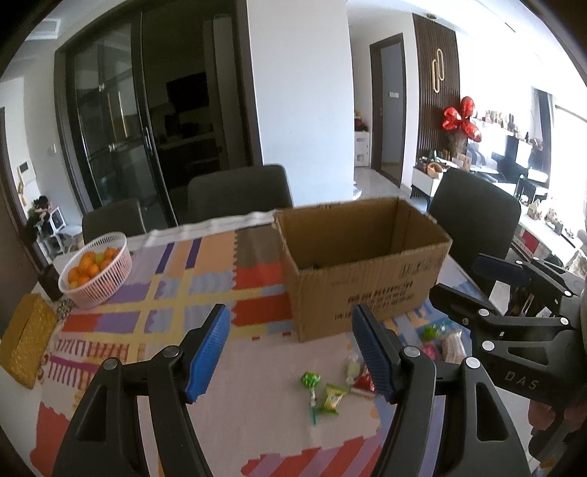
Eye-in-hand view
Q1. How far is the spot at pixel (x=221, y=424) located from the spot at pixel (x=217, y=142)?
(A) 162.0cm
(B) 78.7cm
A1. (A)

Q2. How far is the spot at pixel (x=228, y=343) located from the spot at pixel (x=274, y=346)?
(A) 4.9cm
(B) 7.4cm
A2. (B)

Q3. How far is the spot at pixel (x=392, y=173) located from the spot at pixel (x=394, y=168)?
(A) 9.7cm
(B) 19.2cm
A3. (B)

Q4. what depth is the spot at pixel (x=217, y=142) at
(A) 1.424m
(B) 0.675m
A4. (A)

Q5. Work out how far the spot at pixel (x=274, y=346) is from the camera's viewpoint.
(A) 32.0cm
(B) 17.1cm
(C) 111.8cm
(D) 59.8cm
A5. (A)

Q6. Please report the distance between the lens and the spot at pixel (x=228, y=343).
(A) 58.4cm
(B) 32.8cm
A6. (B)

